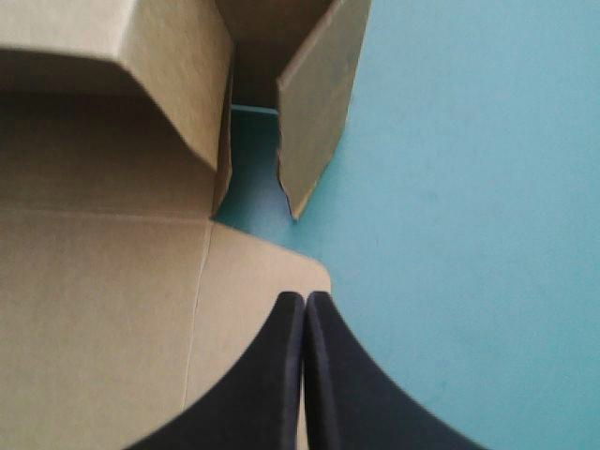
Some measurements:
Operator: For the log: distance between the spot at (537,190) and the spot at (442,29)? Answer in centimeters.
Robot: 16.8 cm.
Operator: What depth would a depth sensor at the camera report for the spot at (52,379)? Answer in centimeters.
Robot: 32.1 cm.
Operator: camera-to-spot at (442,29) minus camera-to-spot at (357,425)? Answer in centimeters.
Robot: 36.2 cm.
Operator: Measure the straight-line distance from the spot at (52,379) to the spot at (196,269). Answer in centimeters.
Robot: 12.0 cm.
